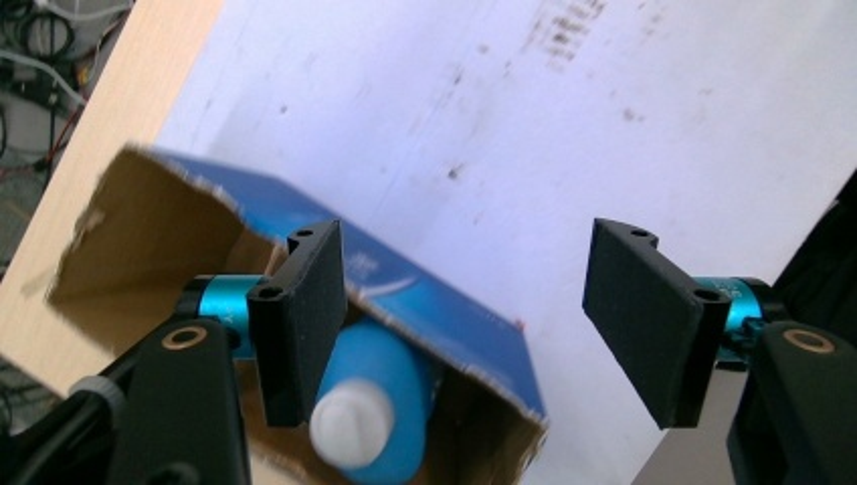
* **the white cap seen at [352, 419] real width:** 1.5 inches
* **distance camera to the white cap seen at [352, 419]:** 7.1 inches
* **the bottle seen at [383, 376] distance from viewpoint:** 7.7 inches
